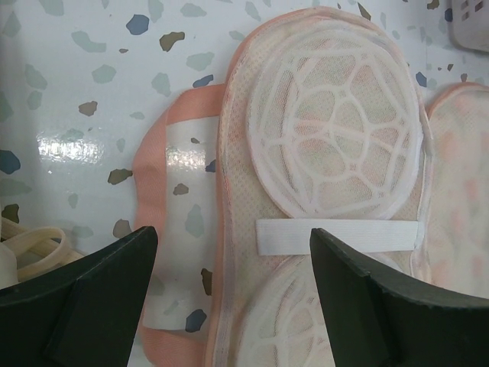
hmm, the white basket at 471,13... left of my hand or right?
right
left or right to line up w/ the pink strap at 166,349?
left
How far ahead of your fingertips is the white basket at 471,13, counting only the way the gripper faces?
21.2 cm
